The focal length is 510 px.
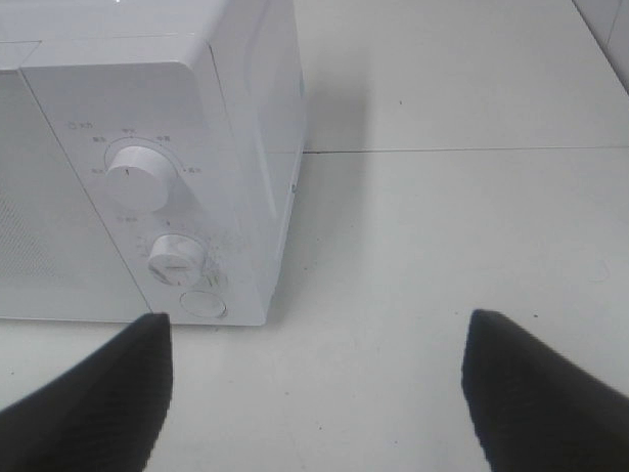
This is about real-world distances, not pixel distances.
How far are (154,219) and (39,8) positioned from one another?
0.510 ft

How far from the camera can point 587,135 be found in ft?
1.895

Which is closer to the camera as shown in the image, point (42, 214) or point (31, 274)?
point (42, 214)

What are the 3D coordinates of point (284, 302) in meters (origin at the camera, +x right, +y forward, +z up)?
(-0.026, 0.457, -0.059)

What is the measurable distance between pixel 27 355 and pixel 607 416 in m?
0.473

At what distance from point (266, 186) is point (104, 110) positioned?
151mm

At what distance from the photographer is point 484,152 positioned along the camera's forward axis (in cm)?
57.4

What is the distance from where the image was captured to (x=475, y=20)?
0.790 metres

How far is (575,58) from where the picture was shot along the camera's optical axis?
68.7 centimetres

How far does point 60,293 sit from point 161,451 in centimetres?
14.8

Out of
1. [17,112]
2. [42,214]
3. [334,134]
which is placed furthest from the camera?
[334,134]

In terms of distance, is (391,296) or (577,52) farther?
(577,52)

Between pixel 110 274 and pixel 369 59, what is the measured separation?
506mm

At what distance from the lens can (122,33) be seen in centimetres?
28.8

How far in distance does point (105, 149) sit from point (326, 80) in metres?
0.461

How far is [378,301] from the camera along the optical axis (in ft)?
1.471

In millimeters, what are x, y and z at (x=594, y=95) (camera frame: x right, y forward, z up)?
(345, 626, 173)

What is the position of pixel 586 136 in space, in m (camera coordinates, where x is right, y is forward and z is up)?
(0.307, 0.576, 0.112)

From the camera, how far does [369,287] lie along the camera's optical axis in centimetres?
45.9

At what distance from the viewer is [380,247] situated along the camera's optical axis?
491 millimetres

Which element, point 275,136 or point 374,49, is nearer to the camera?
point 275,136

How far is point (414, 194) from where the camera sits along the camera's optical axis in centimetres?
53.7

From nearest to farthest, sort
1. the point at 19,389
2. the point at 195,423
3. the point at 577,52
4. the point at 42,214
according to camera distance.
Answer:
the point at 42,214, the point at 195,423, the point at 19,389, the point at 577,52
